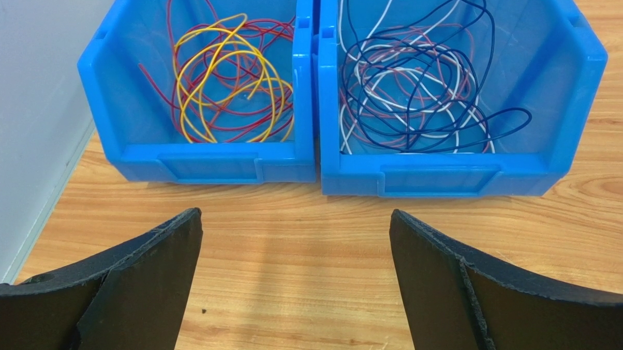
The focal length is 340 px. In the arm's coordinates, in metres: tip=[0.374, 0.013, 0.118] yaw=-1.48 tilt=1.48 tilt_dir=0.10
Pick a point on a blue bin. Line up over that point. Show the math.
Blue bin: at (550, 55)
Spot straight below the gripper: (312, 290)
Offset right in the picture ≈ 0.155 m
Offset up in the picture ≈ 0.109 m
Picture right, in the arm's axes = (cos(yaw), sin(yaw)) = (cos(-1.48), sin(-1.48)) = (0.091, -0.996)
Picture up, in the arm's axes = (-sin(yaw), cos(yaw)) = (0.996, 0.091)
Move = offset right * picture right + offset up * picture up = 0.155 * (0.091, -0.996) + 0.109 * (0.996, 0.091) = (0.123, -0.144) m
Target = tip + move = (0.374, 0.013) + (0.123, -0.144) = (0.497, -0.131) m
Length of the move = sqrt(0.123^2 + (-0.144)^2) = 0.189 m
Lined up before moving (within 0.02 m)? 0.189 >= 0.02, so no
